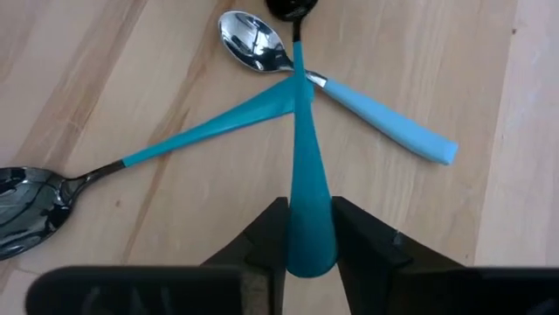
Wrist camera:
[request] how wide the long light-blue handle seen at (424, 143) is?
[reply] 1.4cm
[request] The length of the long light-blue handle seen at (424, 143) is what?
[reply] 8.6cm
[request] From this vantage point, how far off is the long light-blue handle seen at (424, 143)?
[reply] 16.8cm
